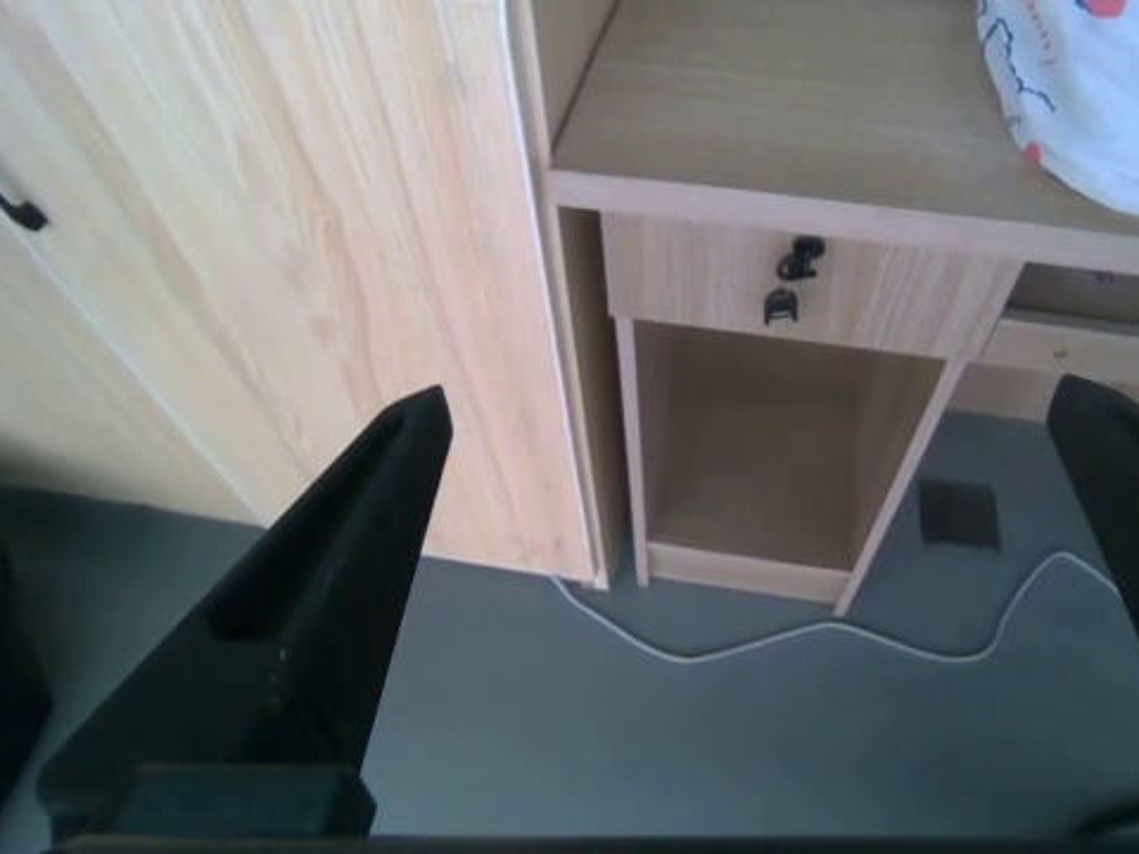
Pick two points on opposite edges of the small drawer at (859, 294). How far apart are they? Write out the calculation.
True size: about 29.2 cm
Edge pixels: (607, 266), (999, 310)
Size in the image = sqrt((999 - 607)^2 + (310 - 266)^2) = 394 px
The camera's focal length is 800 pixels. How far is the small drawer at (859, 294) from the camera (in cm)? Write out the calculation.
Depth = focal length * true size / size in the image = 800 * 29.2 / 394 = 59.3 cm
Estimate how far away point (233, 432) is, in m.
0.874
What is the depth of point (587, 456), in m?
0.832
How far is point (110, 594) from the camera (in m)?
1.134
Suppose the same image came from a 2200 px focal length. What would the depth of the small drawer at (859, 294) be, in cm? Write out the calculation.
Depth = focal length * true size / size in the image = 2200 * 29.2 / 394 = 163.0 cm
